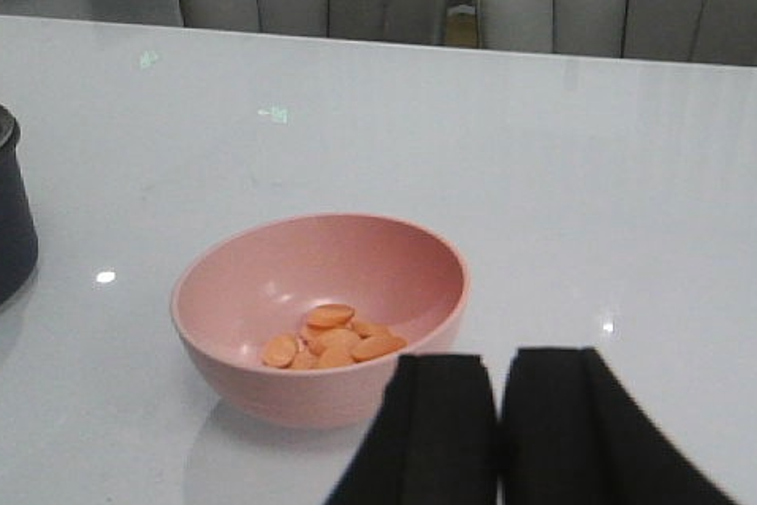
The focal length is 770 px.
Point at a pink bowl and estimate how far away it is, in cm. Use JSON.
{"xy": [251, 290], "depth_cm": 39.8}
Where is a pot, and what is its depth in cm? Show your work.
Position in the image: (7, 239)
Edges: (7, 113), (7, 298)
Size in pixels = 298 − 113 = 185 px
True size ≈ 10.3 cm
Depth = focal length × true size ÷ size in pixels = 770 × 10.3 ÷ 185 = 42.9 cm
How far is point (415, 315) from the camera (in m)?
0.408
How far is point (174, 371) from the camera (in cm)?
39.0
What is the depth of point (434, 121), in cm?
70.1
